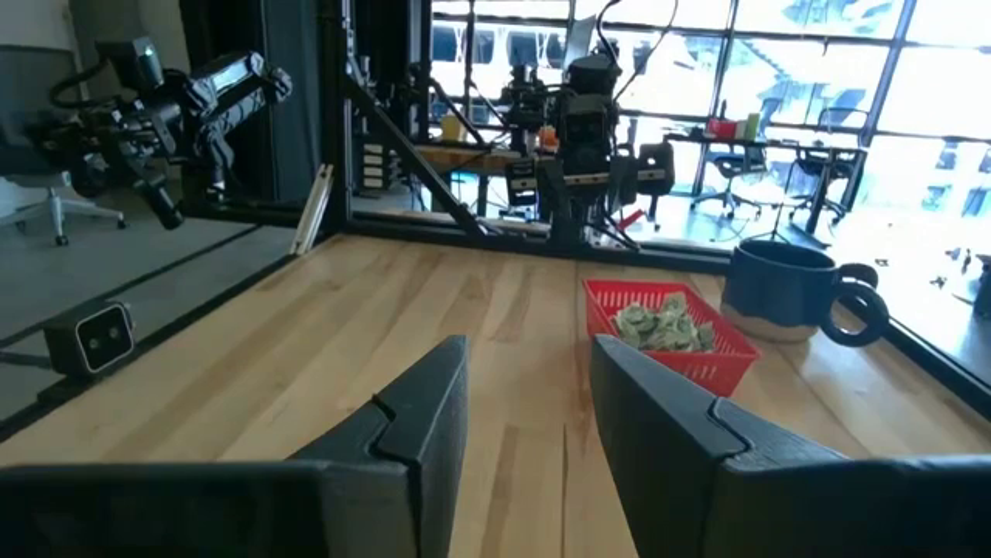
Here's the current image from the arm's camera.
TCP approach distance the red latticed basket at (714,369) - 0.238 meters
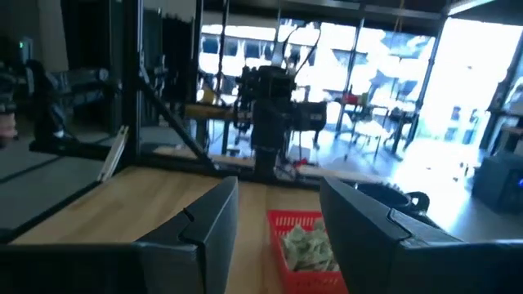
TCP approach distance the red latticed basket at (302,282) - 0.155 meters
